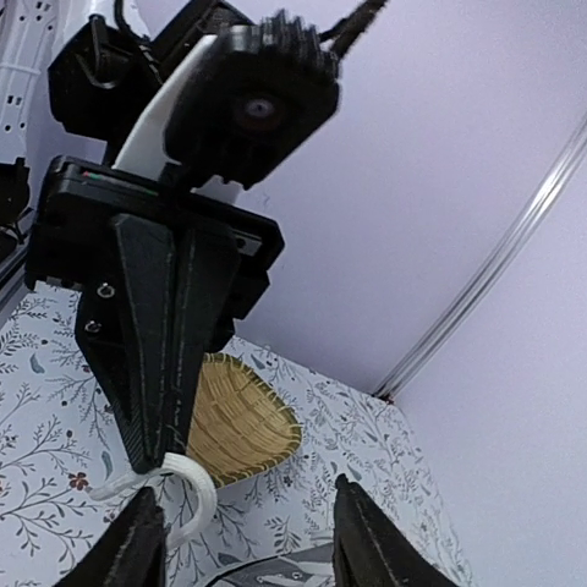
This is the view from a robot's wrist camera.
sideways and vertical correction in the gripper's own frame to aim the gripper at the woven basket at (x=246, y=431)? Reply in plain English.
The sideways and vertical offset from the gripper's axis to the woven basket at (x=246, y=431) is 3 mm to the right and 273 mm down.
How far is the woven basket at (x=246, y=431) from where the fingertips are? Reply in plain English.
The distance from the fingertips to the woven basket at (x=246, y=431) is 409 mm.
